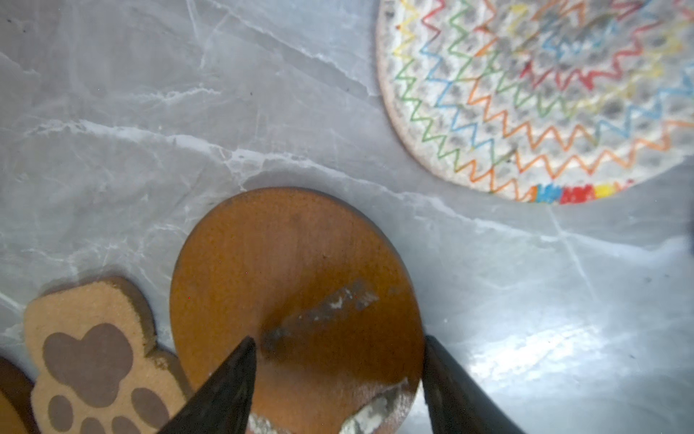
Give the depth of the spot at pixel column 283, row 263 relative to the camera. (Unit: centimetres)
9.3 cm

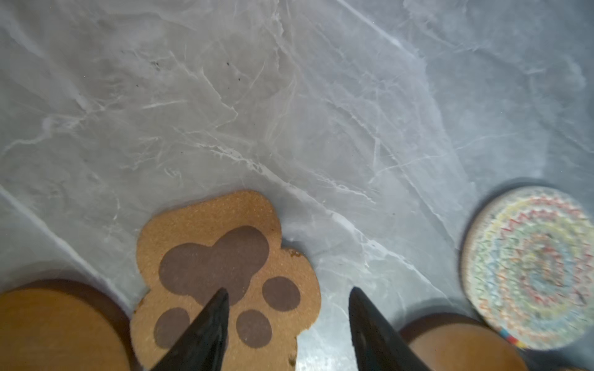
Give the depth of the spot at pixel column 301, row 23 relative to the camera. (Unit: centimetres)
14.3 cm

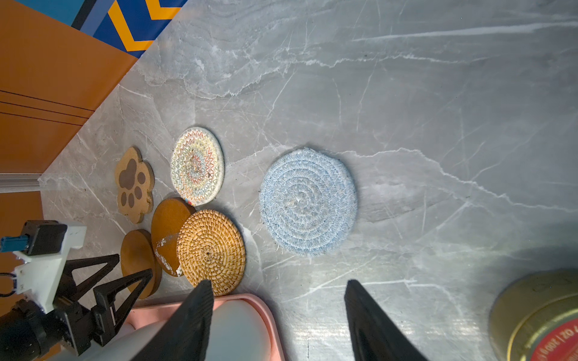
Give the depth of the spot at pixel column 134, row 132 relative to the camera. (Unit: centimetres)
37.2 cm

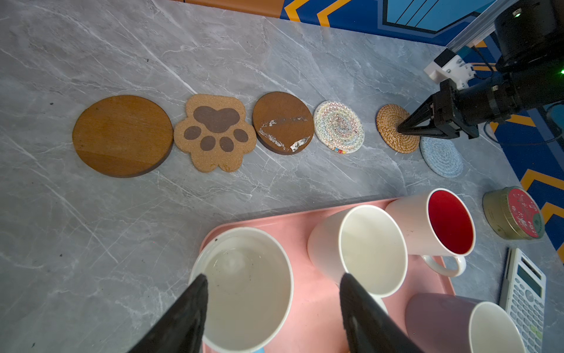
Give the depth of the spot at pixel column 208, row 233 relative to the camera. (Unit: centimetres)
24.4 cm

